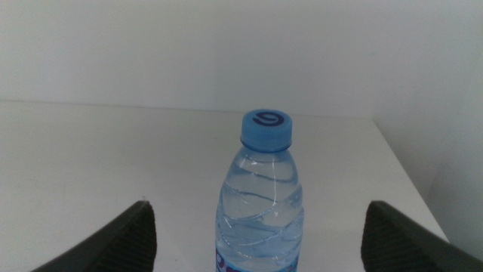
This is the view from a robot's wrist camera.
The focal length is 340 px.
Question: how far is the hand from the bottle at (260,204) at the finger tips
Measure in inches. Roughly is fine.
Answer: approx. 4 in

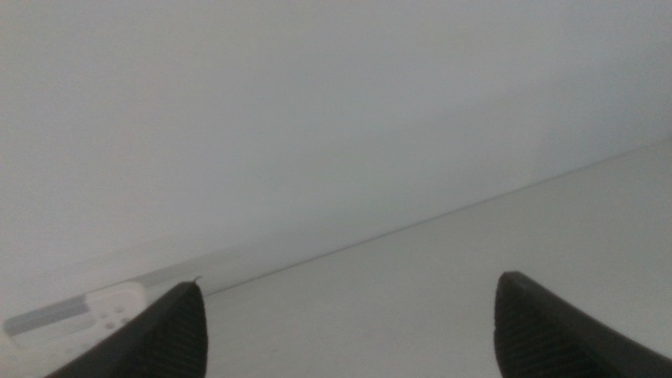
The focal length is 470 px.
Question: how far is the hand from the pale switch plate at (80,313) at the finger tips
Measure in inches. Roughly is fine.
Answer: approx. 17 in

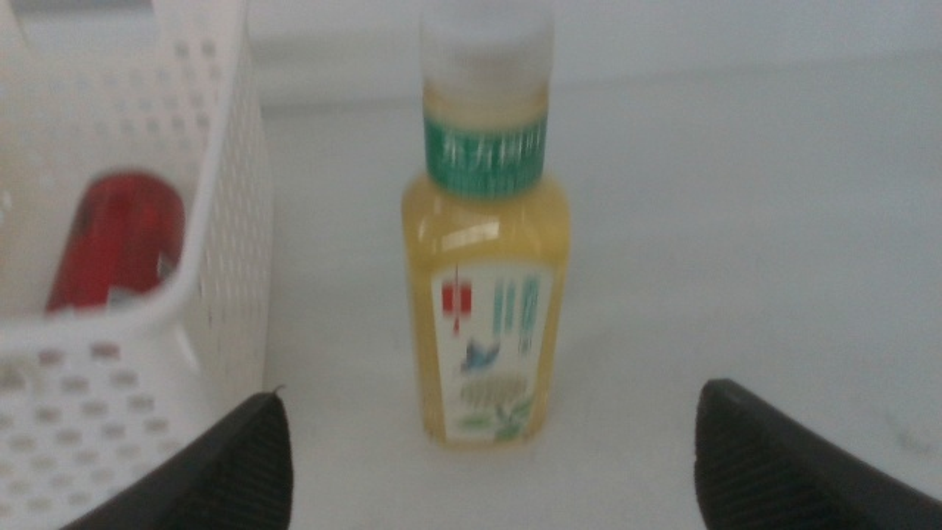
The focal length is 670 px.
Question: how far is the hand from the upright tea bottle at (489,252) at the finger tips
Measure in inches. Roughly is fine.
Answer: approx. 4 in

